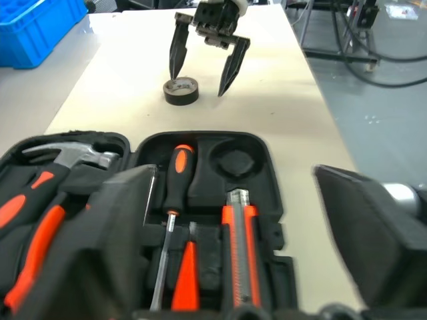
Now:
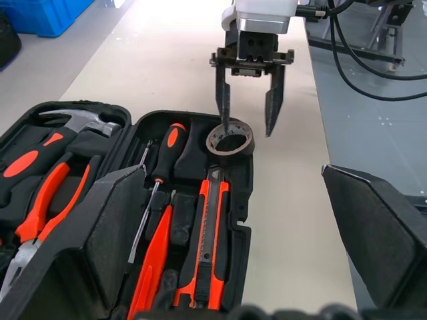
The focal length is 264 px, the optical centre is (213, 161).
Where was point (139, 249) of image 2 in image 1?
[163, 301]
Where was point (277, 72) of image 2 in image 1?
moved
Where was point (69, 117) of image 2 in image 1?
[58, 151]
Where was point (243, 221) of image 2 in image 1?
[281, 250]
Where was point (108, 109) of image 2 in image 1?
[102, 137]
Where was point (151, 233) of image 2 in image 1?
[174, 279]
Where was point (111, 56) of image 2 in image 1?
[97, 81]
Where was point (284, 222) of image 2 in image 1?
[322, 243]
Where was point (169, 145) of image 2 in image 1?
[178, 170]
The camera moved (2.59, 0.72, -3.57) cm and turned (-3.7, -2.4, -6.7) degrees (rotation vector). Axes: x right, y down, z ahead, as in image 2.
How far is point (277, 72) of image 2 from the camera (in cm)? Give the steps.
In image 1: it moved, so can't triangulate
Estimated depth ≈ 26.0 cm
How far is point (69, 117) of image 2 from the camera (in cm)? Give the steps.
In image 1: (58, 151)
Lens distortion: small
Corrected for the turn = (58, 151) rotated by (3.7, 2.4, 6.7) degrees = (75, 117)
Disparity in x = 75 - 69 = 6 px, too small to triangulate
Estimated depth ≈ 33.4 cm
